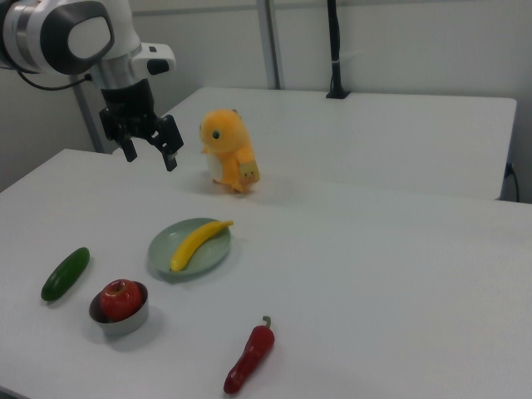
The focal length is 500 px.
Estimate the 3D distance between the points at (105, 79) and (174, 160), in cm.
17.9
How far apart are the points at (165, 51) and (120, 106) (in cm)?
11.1
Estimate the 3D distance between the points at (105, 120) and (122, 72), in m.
0.142
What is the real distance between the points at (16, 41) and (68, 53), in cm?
7.1
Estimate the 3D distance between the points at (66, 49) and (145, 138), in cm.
22.5
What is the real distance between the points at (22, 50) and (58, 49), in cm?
5.5
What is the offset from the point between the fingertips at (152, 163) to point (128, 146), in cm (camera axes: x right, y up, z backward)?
-4.3, 3.0, 0.0
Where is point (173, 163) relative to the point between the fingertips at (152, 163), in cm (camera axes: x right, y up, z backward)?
4.4, -0.3, 3.8
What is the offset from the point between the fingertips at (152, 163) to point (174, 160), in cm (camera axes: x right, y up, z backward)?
4.6, 0.3, 3.8
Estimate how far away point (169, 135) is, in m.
0.824
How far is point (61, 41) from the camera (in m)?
0.637
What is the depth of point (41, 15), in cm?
63.1
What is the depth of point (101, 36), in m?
0.679
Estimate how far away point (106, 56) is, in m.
0.732
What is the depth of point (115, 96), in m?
0.782
